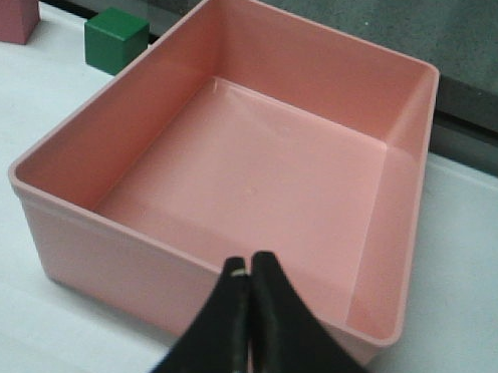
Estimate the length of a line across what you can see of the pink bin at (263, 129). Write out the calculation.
Physical size: about 25.5 cm
Edge pixels: (44, 138), (419, 196)
Size in the image = sqrt((419 - 44)^2 + (196 - 138)^2) = 379 px
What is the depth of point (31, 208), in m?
0.29
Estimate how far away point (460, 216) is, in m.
0.49
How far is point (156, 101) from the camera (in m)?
0.45
